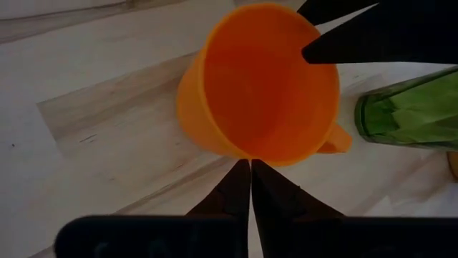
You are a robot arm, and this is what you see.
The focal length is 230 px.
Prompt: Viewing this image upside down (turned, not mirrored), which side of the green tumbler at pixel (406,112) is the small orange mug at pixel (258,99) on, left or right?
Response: right

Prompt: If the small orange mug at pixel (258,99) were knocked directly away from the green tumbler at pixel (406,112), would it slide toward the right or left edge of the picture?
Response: left

